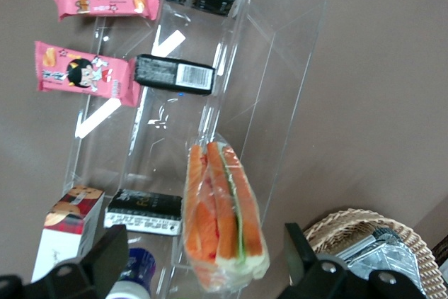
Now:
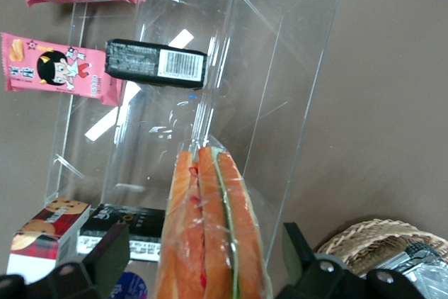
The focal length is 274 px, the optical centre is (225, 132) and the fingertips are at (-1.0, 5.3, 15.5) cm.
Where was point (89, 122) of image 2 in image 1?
[106, 119]
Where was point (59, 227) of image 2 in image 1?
[82, 208]
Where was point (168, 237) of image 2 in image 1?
[189, 206]
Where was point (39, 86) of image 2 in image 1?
[67, 88]
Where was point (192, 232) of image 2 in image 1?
[207, 202]
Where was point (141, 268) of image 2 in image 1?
[151, 245]
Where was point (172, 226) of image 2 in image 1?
[191, 199]
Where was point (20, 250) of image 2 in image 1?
[52, 226]
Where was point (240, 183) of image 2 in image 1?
[241, 170]
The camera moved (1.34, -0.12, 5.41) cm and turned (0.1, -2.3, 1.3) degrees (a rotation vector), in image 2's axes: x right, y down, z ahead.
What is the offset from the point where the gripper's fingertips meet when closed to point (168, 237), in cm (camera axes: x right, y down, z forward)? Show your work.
Same point in image 1: (189, 206)
Lens distortion: small
Without the rotation = (189, 206) rotated by (-0.1, 2.3, -1.3) degrees = (202, 207)
Parallax in x = 202 - 168 = 34 px
Pixels from centre = 202 - 225 = -23 px
Depth = (focal length · move right - pixels from centre · move ahead) / parallax = (274 · 1.34 - (-23) · 5.41) / 34 = (367.16 - (-124.43)) / 34 = 491.59 / 34 = 14.5 cm
Right of the camera = (x - centre x) · depth / focal length = (168 - 225) · 14.5 / 274 = -3.0 cm
Down from the camera = (y - centre y) · depth / focal length = (237 - 132) · 14.5 / 274 = 5.6 cm
From the fingertips = (right, down, depth) - fingertips = (-3.0, 5.6, 14.5) - (-1.0, 5.3, 15.5) = (-2.0, 0.3, -1.0) cm
Would closing now pinch that exact spot? maybe
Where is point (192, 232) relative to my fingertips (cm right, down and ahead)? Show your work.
Same point in image 1: (207, 202)
Lens distortion: small
Without the rotation = (207, 202) rotated by (-0.1, 2.3, -1.3) degrees = (220, 203)
Parallax in y = 203 - 232 = -29 px
Pixels from centre = 203 - 132 = 71 px
Depth = (focal length · move down - pixels from centre · move ahead) / parallax = (274 · (-0.12) - 71 · 5.41) / (-29) = (-32.88 - 384.11) / (-29) = -416.99 / (-29) = 14.4 cm
Right of the camera = (x - centre x) · depth / focal length = (192 - 225) · 14.4 / 274 = -1.7 cm
Down from the camera = (y - centre y) · depth / focal length = (232 - 132) · 14.4 / 274 = 5.3 cm
From the fingertips = (right, down, depth) - fingertips = (-1.7, 5.3, 14.4) - (-1.0, 5.3, 15.5) = (-0.7, 0.0, -1.1) cm
Would closing now pinch that exact spot? yes
